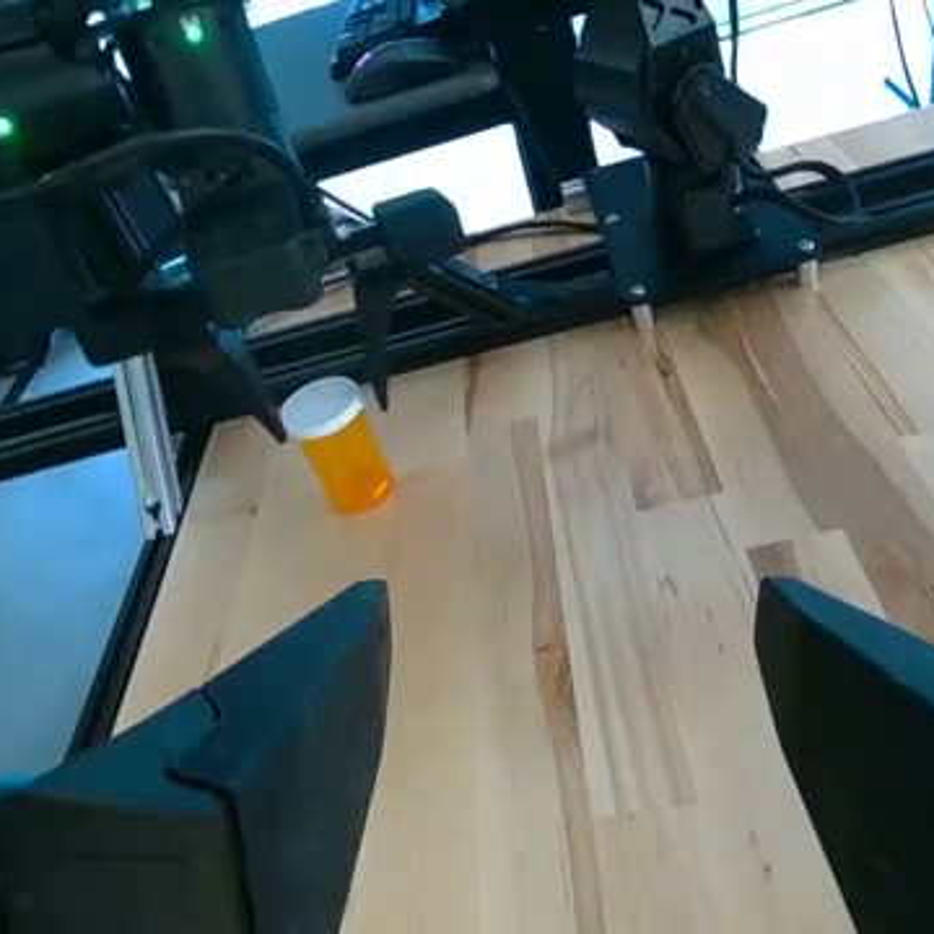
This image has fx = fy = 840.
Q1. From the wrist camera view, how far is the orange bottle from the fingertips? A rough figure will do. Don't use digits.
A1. thirty-five centimetres

